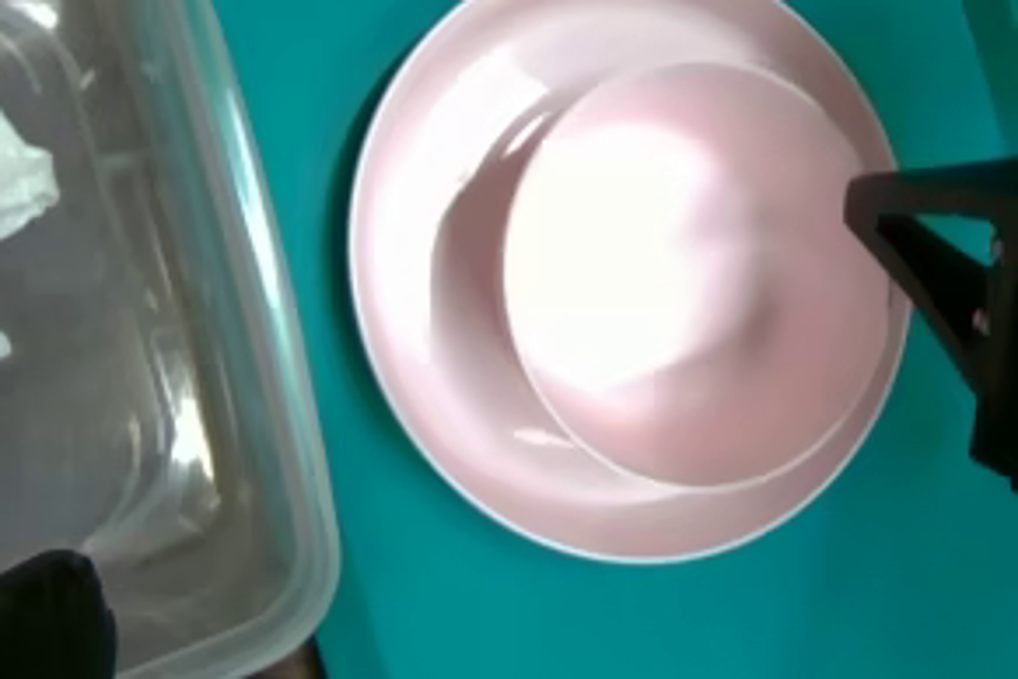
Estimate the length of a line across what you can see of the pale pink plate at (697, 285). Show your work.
Physical size ≈ 12.9 cm
Opposite edges: (648, 70), (736, 484)
Apparent size = √((736 − 648)² + (484 − 70)²) = 423 px
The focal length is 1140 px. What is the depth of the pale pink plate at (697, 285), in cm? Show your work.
Depth = focal length × physical size / apparent size = 1140 × 12.9 / 423 = 34.8 cm
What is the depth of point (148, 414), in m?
0.300
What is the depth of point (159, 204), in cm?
30.4
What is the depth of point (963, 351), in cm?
30.2
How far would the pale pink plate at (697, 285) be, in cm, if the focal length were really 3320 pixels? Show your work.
Depth = focal length × physical size / apparent size = 3320 × 12.9 / 423 = 101.2 cm
